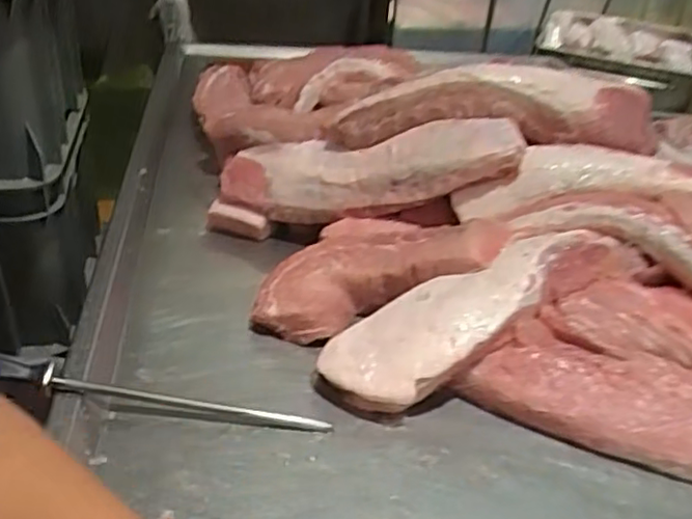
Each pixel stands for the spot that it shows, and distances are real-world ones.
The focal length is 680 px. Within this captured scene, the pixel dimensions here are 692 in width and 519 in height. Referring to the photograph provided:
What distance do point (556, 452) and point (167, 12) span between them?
2112 millimetres

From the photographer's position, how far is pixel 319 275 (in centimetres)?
87.6

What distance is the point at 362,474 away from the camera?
0.693m

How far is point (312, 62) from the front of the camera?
67.85 inches

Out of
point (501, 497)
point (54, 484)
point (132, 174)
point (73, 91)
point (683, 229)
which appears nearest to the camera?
point (54, 484)

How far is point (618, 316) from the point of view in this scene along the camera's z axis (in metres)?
0.797

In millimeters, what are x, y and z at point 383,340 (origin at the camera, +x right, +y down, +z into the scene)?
(43, 94, 781)

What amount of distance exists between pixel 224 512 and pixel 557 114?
2.350 ft

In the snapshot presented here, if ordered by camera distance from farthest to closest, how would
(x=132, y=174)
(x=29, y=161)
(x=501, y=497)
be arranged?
(x=132, y=174)
(x=29, y=161)
(x=501, y=497)

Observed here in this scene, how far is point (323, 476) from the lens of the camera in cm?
68.9

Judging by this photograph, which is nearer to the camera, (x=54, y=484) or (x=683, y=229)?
(x=54, y=484)

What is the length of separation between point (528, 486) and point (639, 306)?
26.1 centimetres

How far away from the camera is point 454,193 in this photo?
973 mm

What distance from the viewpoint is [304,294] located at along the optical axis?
851 mm

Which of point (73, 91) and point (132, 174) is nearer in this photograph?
point (73, 91)

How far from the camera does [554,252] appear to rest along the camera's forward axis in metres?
0.845

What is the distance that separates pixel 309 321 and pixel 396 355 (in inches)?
5.13

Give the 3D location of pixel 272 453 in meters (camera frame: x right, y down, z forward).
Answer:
(-0.076, 0.200, 0.704)

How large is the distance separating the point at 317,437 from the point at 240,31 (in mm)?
2298

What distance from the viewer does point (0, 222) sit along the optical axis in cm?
77.5

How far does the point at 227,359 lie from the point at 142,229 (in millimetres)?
342

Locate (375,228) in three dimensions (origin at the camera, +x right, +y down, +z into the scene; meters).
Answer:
(0.043, -0.046, 1.013)

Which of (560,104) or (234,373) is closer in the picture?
(234,373)
